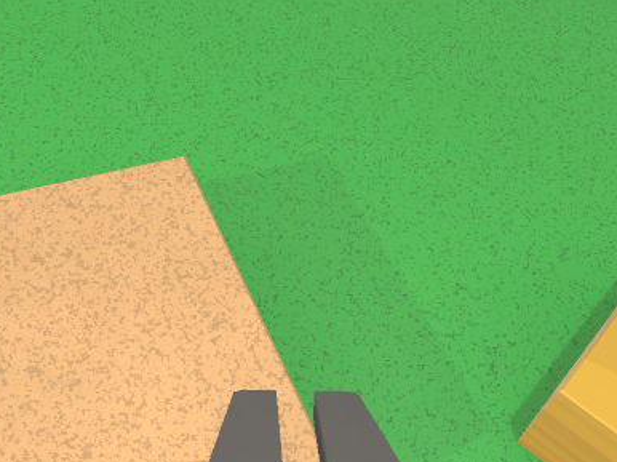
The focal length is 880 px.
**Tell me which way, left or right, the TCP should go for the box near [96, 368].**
It's left for the box near [96, 368].

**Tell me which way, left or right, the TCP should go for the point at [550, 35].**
It's right for the point at [550, 35].

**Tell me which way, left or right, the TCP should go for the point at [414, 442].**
It's right for the point at [414, 442].

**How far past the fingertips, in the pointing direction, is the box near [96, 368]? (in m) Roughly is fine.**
0.05 m forward.

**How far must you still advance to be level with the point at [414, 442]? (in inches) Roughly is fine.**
Approximately 3 in.

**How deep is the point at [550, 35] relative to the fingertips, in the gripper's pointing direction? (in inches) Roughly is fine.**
Estimated 9 in.

